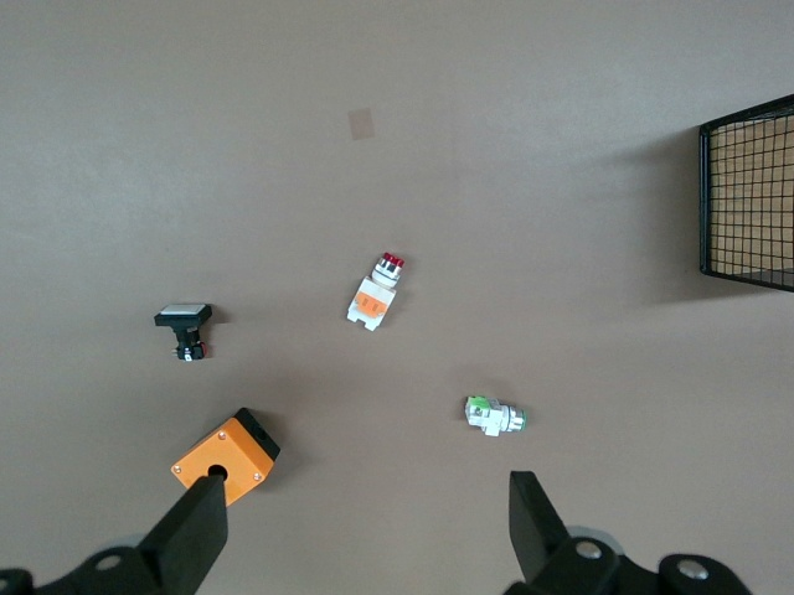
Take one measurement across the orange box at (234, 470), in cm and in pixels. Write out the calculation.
Real size ≈ 7.4 cm
Endpoints: (206, 437), (251, 490)
Apparent size = √((251 − 206)² + (490 − 437)²) = 70 px
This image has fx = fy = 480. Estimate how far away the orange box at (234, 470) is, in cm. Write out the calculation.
Depth = focal length × real size / apparent size = 480 × 7.4 / 70 = 50.7 cm
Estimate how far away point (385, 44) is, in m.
0.48
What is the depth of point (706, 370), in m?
0.54
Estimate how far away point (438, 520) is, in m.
0.58
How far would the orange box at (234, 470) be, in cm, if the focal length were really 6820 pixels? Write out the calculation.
Depth = focal length × real size / apparent size = 6820 × 7.4 / 70 = 721.0 cm
